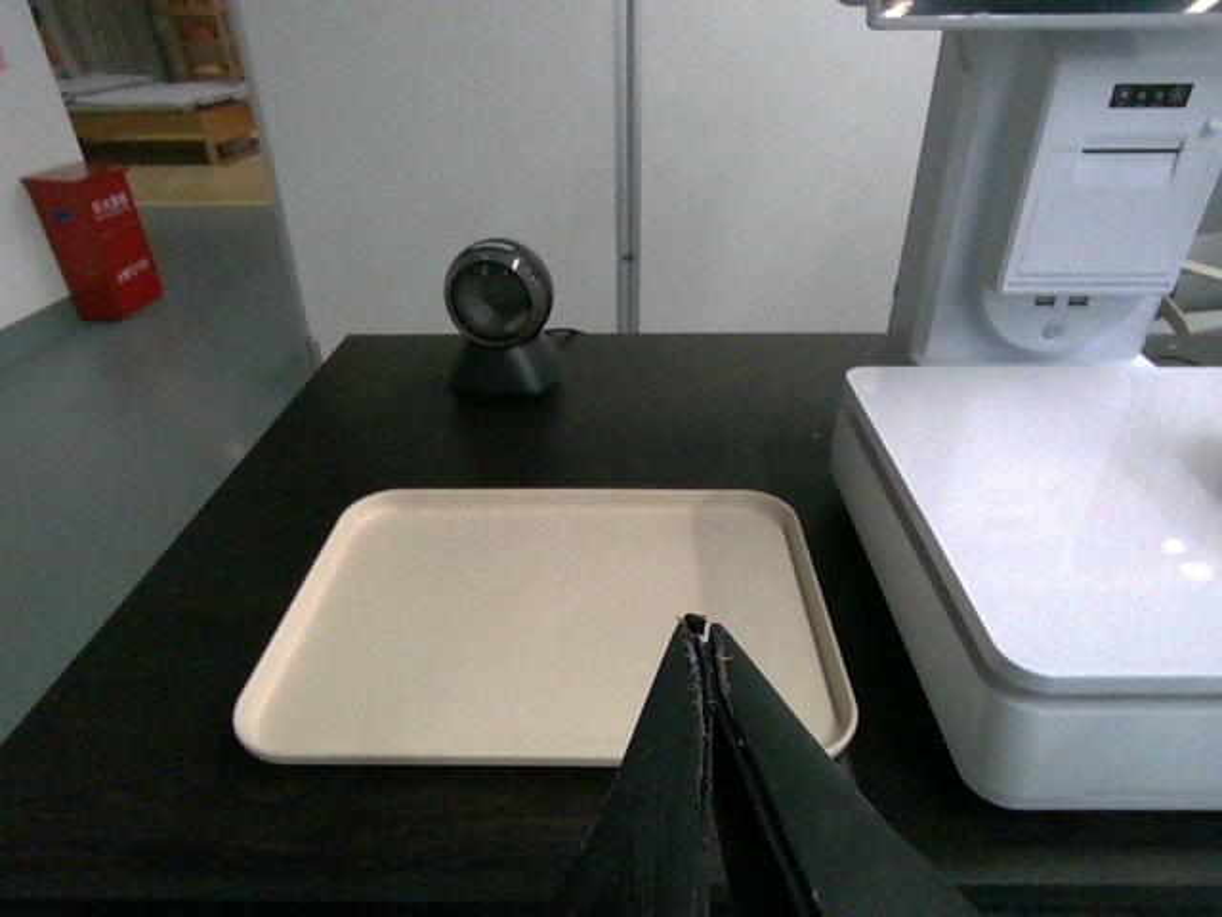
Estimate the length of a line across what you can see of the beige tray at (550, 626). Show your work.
Real span ≈ 30.5 cm
Edges: (280, 625), (832, 629)
Span in the image = √((832 - 280)² + (629 - 625)²) = 552 px
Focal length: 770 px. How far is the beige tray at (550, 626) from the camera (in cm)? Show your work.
Depth = focal length · real span / span in the image = 770 · 30.5 / 552 = 42.5 cm
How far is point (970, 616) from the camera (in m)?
0.323
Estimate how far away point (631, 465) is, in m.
0.590
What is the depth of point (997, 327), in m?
0.576
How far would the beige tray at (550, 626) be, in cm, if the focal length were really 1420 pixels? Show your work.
Depth = focal length · real span / span in the image = 1420 · 30.5 / 552 = 78.5 cm
